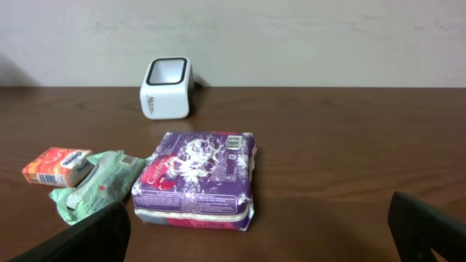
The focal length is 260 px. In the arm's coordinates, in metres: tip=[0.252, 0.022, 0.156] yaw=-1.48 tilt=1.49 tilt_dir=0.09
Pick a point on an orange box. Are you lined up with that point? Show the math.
Orange box: at (60, 166)
Going straight down, the gripper lands: below the picture
Offset right in the picture ≈ -0.255 m
Offset up in the picture ≈ 0.198 m
Picture right, in the arm's axes = (cos(yaw), sin(yaw)) = (cos(-1.48), sin(-1.48)) = (0.091, -0.996)
Picture up, in the arm's axes = (-sin(yaw), cos(yaw)) = (0.996, 0.091)
Move = offset right · picture right + offset up · picture up = -0.255 · (0.091, -0.996) + 0.198 · (0.996, 0.091) = (0.174, 0.272) m
Target = tip + move = (0.252, 0.022) + (0.174, 0.272) = (0.426, 0.294) m
Length of the move = √(0.174² + 0.272²) = 0.323 m
Lined up (within 0.02 m)? 0.323 ≥ 0.02, so no
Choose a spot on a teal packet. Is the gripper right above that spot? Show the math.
Teal packet: at (103, 188)
Going straight down, the gripper lands: below the picture
Offset right in the picture ≈ -0.175 m
Offset up in the picture ≈ 0.154 m
Picture right, in the arm's axes = (cos(yaw), sin(yaw)) = (cos(-1.48), sin(-1.48)) = (0.091, -0.996)
Picture up, in the arm's axes = (-sin(yaw), cos(yaw)) = (0.996, 0.091)
Move = offset right · picture right + offset up · picture up = -0.175 · (0.091, -0.996) + 0.154 · (0.996, 0.091) = (0.137, 0.188) m
Target = tip + move = (0.252, 0.022) + (0.137, 0.188) = (0.389, 0.210) m
Length of the move = √(0.137² + 0.188²) = 0.233 m
Lined up (within 0.02 m)? 0.233 ≥ 0.02, so no
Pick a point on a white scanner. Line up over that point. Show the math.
White scanner: at (167, 84)
Going straight down, the gripper lands: below the picture
Offset right in the picture ≈ -0.158 m
Offset up in the picture ≈ 0.376 m
Picture right, in the arm's axes = (cos(yaw), sin(yaw)) = (cos(-1.48), sin(-1.48)) = (0.091, -0.996)
Picture up, in the arm's axes = (-sin(yaw), cos(yaw)) = (0.996, 0.091)
Move = offset right · picture right + offset up · picture up = -0.158 · (0.091, -0.996) + 0.376 · (0.996, 0.091) = (0.360, 0.192) m
Target = tip + move = (0.252, 0.022) + (0.360, 0.192) = (0.612, 0.214) m
Length of the move = √(0.360² + 0.192²) = 0.408 m
Lined up before the move (within 0.02 m)? 0.408 ≥ 0.02, so no
